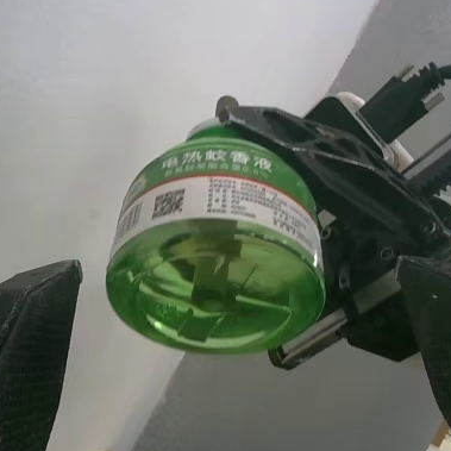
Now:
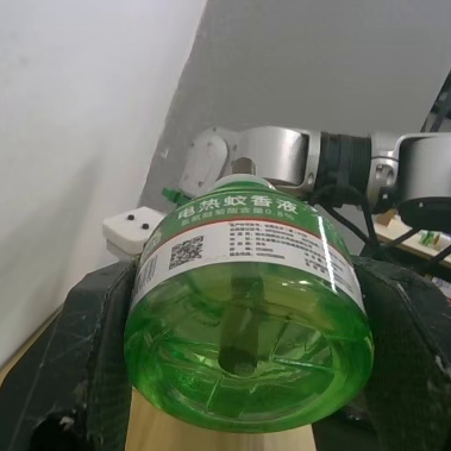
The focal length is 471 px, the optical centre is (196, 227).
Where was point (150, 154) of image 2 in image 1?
hidden
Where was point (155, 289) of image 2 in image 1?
moved
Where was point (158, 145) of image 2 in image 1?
hidden
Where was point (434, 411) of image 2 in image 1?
on the gripper
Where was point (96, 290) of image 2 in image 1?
on the gripper
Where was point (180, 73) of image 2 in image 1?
hidden
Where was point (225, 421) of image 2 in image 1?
on the gripper
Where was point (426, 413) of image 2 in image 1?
on the gripper
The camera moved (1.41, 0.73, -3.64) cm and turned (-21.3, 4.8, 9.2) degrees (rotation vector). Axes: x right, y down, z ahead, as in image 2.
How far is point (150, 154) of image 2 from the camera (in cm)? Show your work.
In image 1: hidden, so can't triangulate
Estimated depth ~ 68.4 cm
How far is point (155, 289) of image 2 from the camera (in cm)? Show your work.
In image 1: it moved, so can't triangulate
Estimated depth ~ 7.5 cm
